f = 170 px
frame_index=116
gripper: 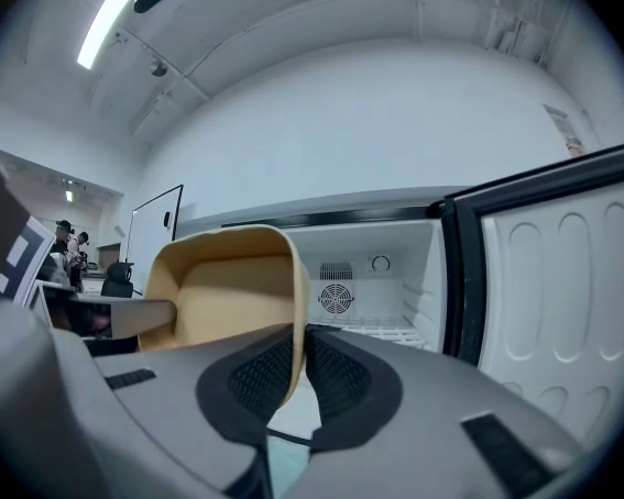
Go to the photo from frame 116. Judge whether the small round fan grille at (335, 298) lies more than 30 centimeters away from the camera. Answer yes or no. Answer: yes
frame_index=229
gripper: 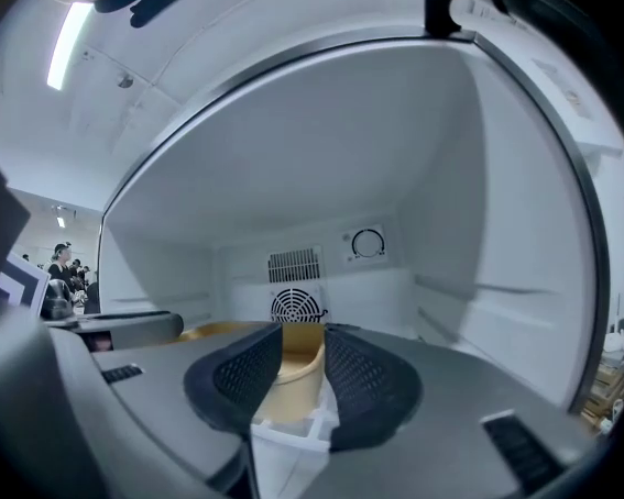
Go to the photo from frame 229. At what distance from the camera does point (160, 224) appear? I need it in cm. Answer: 16.1 centimeters
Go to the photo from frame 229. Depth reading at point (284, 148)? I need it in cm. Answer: 9.7 centimeters
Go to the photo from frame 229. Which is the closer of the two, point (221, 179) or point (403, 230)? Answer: point (221, 179)
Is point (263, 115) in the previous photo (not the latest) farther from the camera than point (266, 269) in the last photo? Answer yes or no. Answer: yes
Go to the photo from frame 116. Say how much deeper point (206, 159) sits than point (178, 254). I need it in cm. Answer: 102.3 centimeters
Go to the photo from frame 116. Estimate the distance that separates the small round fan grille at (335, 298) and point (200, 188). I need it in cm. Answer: 132.0 centimeters
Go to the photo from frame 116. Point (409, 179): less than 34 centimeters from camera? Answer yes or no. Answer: no
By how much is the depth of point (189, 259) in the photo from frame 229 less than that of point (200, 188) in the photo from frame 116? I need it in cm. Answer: 86.5 centimeters
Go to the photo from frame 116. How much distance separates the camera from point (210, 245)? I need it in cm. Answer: 13.9 centimeters
